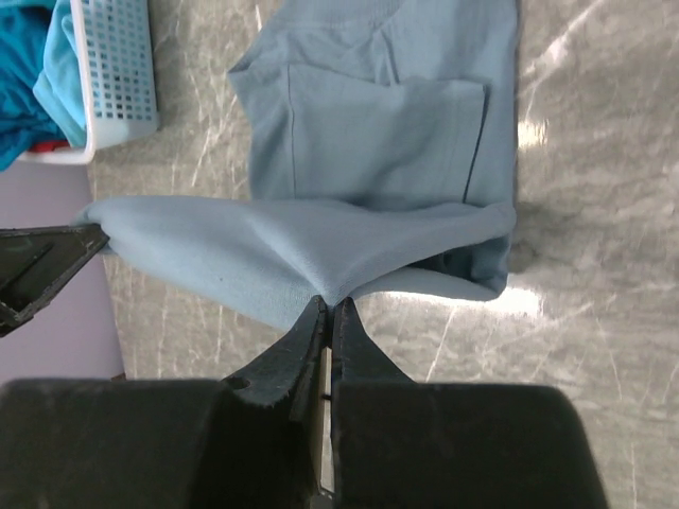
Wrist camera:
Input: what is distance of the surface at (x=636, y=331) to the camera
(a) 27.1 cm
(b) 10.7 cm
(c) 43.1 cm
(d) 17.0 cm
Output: a
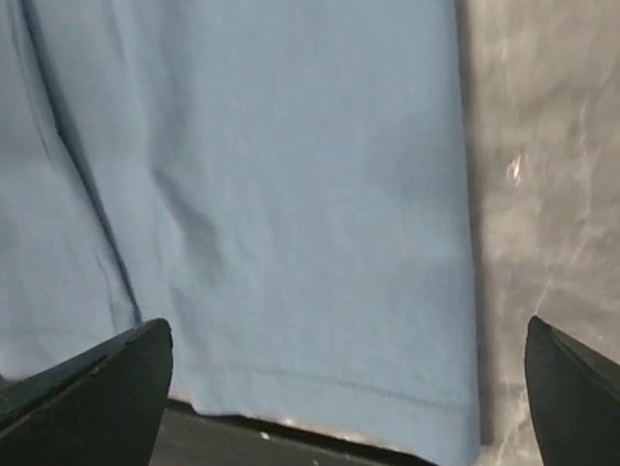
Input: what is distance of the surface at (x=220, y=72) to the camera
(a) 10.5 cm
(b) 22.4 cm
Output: b
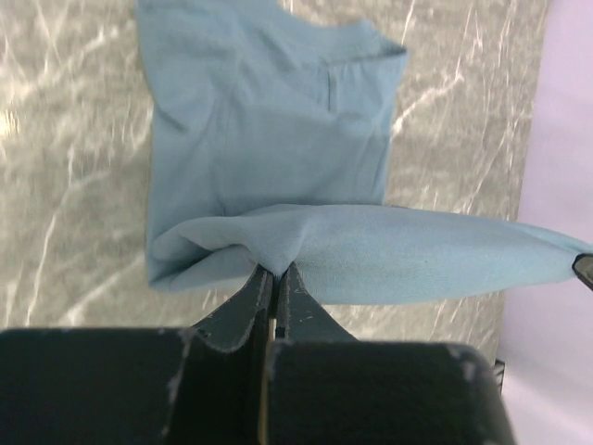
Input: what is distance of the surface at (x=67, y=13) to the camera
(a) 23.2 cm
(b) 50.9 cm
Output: a
